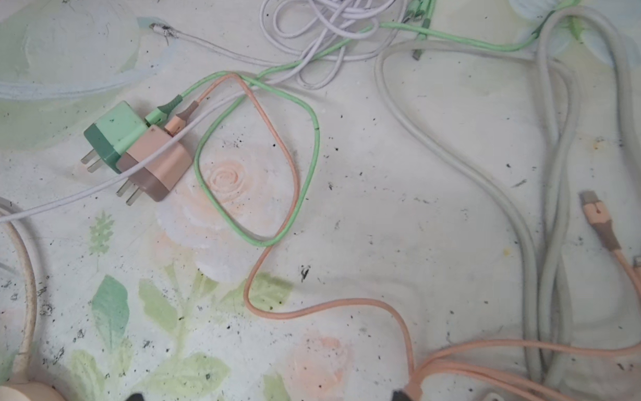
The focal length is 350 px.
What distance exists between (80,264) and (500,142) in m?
0.342

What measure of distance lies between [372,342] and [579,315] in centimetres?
12.9

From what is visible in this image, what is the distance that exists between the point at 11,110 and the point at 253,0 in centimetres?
26.5

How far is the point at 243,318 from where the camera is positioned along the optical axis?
0.245 metres

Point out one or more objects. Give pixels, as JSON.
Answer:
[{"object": "pale cable", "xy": [2, 223]}]

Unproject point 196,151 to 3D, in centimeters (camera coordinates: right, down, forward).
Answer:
(-10.9, -3.9, 29.2)

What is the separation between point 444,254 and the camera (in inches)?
10.27

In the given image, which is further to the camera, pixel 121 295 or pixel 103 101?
pixel 103 101

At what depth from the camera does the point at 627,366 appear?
238 mm

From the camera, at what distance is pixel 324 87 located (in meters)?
0.311

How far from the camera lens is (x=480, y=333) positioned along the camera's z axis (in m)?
0.244

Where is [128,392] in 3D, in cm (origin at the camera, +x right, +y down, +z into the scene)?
(-13.7, 12.8, 22.7)

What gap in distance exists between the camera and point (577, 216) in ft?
0.885

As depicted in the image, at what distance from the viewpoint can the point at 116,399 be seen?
0.225 m

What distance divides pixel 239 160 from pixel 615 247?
262 mm

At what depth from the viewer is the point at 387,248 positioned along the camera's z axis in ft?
0.860

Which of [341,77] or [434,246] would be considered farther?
[341,77]

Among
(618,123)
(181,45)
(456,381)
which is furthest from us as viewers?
(181,45)
